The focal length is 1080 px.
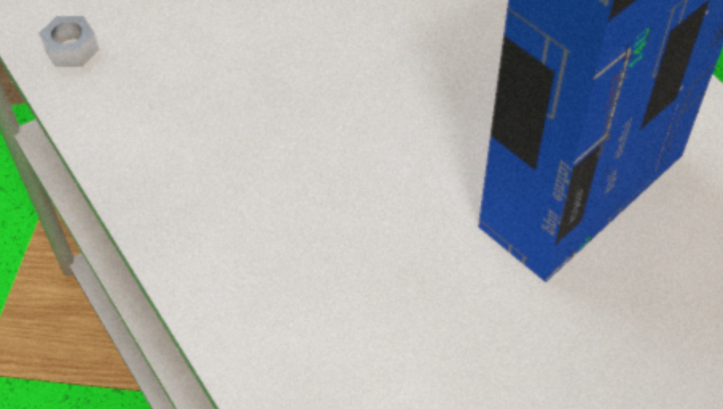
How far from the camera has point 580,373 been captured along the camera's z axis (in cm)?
37.3

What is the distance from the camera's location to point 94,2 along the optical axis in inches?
18.85

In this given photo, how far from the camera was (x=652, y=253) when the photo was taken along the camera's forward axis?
0.401m

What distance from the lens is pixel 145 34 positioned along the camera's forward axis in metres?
0.468

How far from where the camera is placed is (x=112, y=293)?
548mm

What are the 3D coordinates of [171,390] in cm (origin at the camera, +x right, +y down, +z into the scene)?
(-8.7, 8.6, 51.8)

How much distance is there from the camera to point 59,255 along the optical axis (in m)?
0.702

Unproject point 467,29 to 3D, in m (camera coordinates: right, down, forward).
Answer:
(0.046, -0.077, 0.469)

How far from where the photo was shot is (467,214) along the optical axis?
41.2 cm

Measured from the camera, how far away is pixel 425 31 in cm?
46.8

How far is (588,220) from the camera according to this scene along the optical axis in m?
0.384

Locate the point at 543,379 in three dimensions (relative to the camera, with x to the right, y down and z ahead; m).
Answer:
(0.063, 0.061, 0.372)
